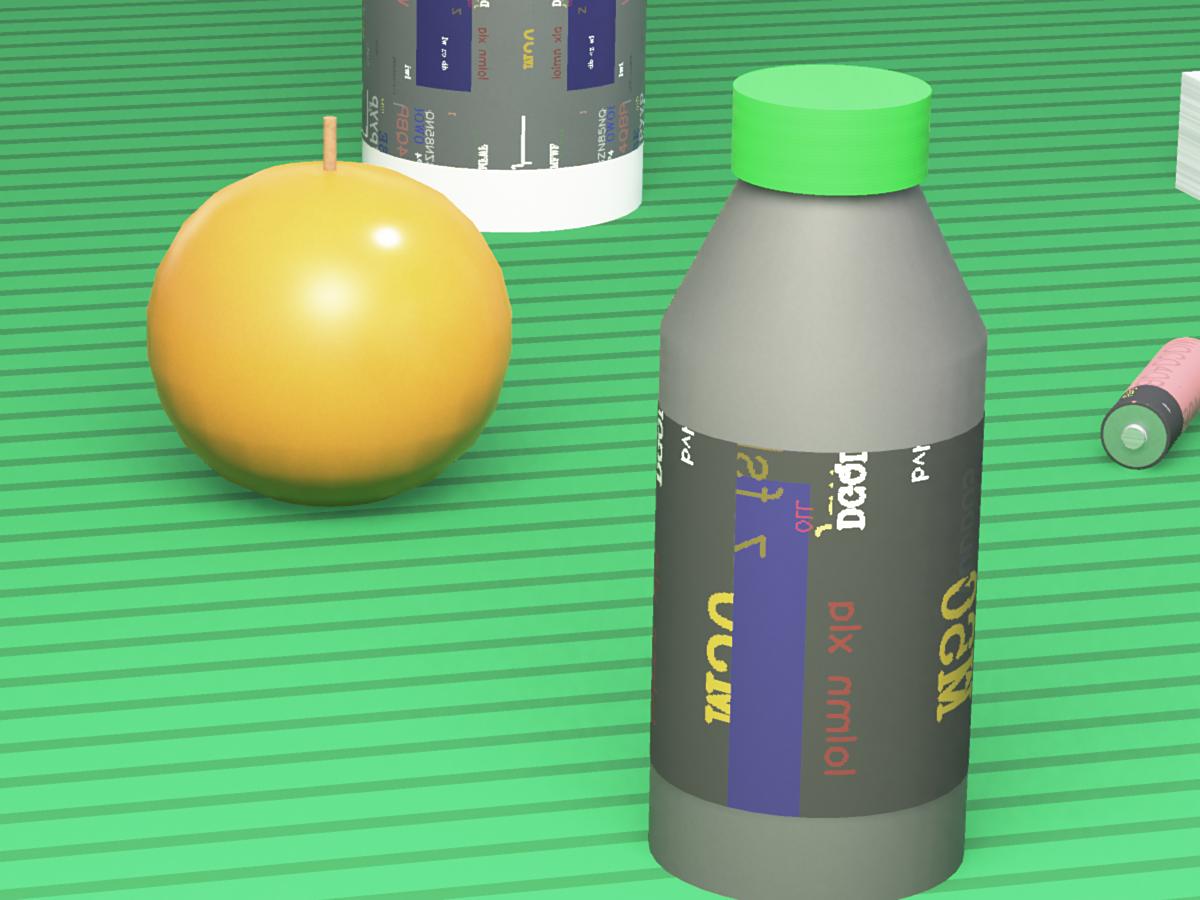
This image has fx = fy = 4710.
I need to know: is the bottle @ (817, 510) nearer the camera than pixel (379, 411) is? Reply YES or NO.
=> YES
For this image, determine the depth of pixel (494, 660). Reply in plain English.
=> Approximately 83.0 centimetres.
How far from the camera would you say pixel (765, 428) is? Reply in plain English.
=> Around 70.5 centimetres.
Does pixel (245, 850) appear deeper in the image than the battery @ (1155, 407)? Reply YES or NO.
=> NO
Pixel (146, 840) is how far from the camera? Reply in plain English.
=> That's 74.8 centimetres.
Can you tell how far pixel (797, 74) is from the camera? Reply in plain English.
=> 72.1 centimetres, roughly.
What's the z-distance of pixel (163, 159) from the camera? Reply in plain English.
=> Estimated at 117.1 centimetres.
